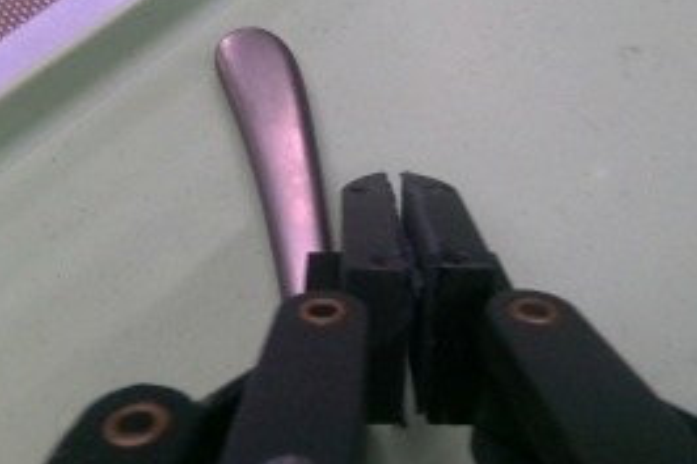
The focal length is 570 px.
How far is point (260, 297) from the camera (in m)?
0.118
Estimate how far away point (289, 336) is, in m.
0.067
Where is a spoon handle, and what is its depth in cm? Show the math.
Pixel: (271, 124)
Opposite edges: (252, 165), (315, 147)
Span in the image = √((315 - 252)² + (165 - 147)²) = 66 px
Real span ≈ 1.5 cm
Depth = focal length · real span / span in the image = 570 · 1.5 / 66 = 13.0 cm
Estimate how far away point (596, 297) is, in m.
0.120
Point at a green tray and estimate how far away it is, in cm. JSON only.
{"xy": [632, 98], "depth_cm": 13.9}
